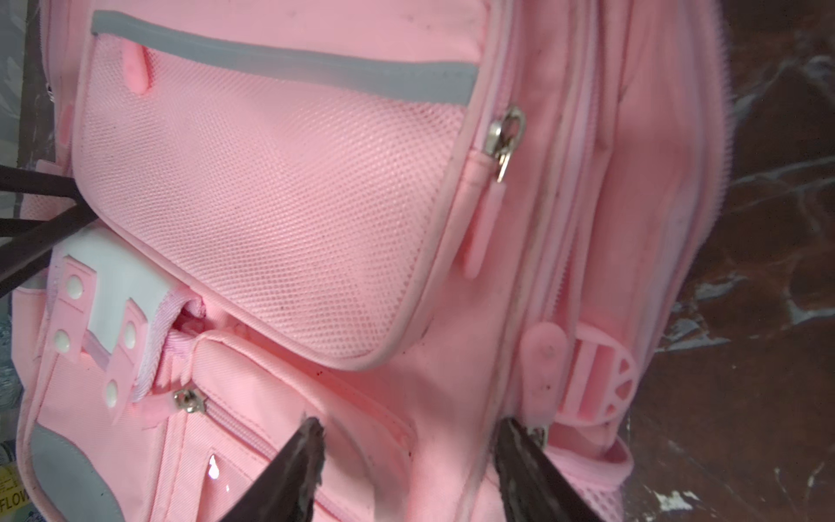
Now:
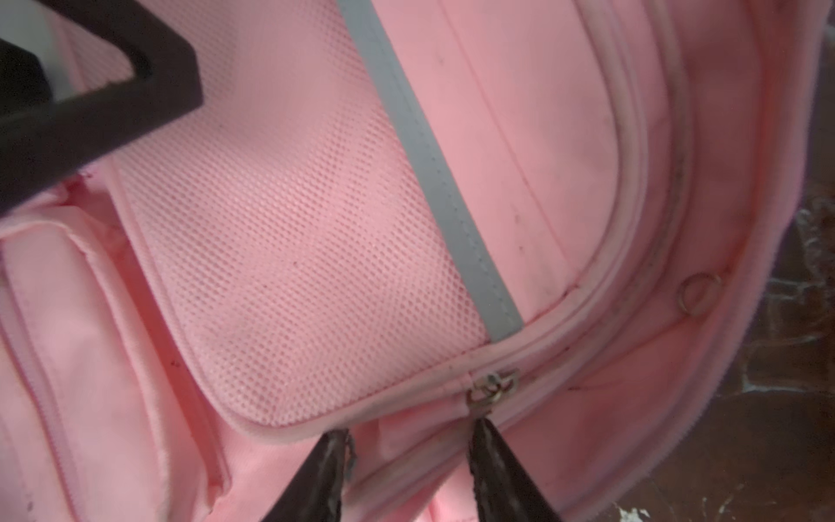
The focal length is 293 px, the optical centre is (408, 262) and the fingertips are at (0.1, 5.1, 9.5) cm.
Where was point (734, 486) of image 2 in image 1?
[823, 450]
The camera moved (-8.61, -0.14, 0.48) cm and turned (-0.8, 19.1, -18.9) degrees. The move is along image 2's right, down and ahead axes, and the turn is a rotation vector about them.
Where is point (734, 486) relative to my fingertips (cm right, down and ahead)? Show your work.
In image 1: (823, 450)
Lens distortion: small
Without the rotation = (823, 450) rotated by (0.8, -19.1, 18.9) degrees = (565, 472)
Shift in x = 565 - 734 = -169 px
Pixels from centre = 565 - 408 = 157 px
Depth = (focal length * move right - pixels from centre * move ahead) / shift = (293 * (-8.61) - 157 * 0.48) / (-169) = (-2522.73 - 75.36) / (-169) = -2598.09 / (-169) = 15.4 cm
Right of the camera ~ 17.2 cm
Down from the camera ~ 11.0 cm
From the fingertips = (right, down, depth) - fingertips = (17.2, 11.0, 15.4) - (0.1, 5.1, 9.5) = (17.1, 5.9, 5.9) cm
Between the fingers? no
